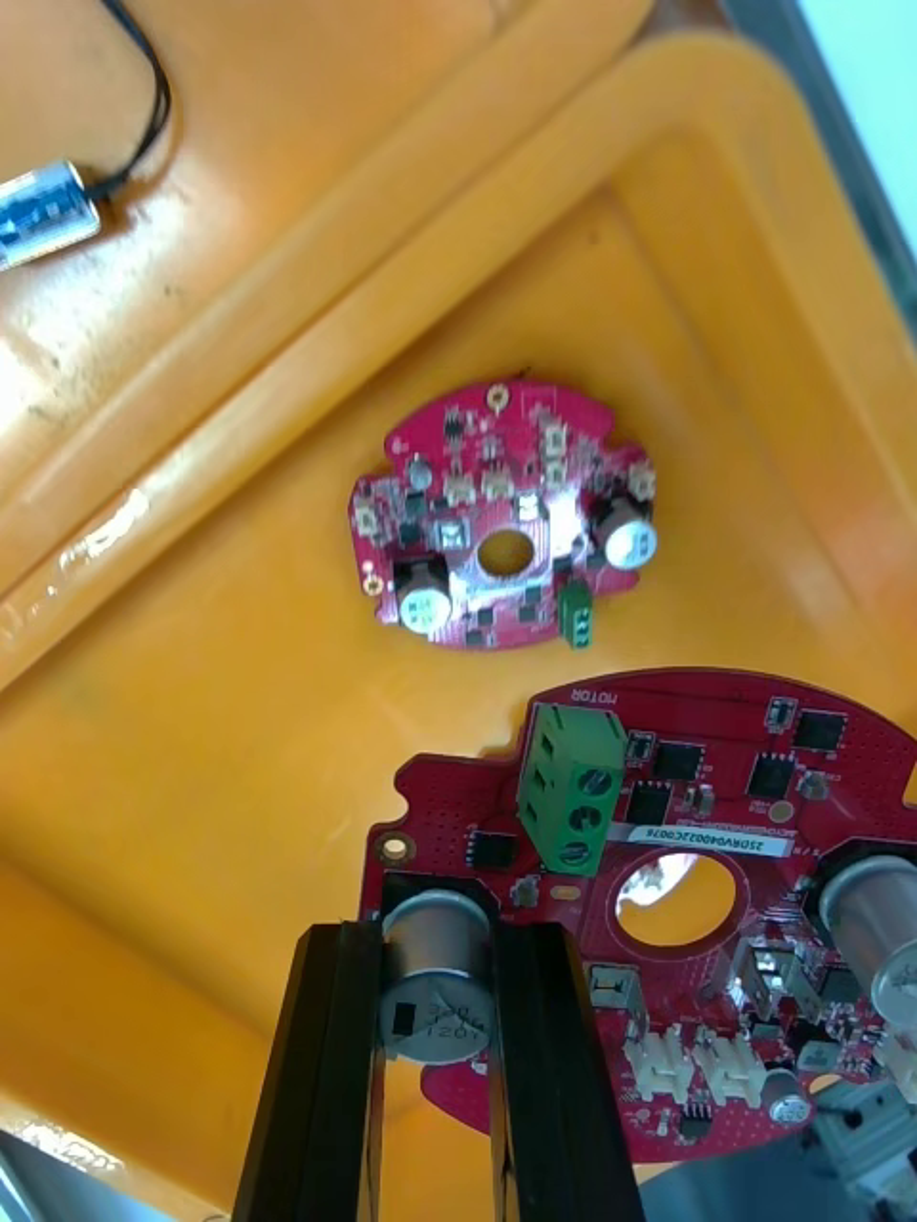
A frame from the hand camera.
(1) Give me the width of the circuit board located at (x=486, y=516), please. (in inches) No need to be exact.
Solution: It's about 3 in across.
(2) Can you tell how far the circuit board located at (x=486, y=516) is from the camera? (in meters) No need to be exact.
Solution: 0.22 m or so.
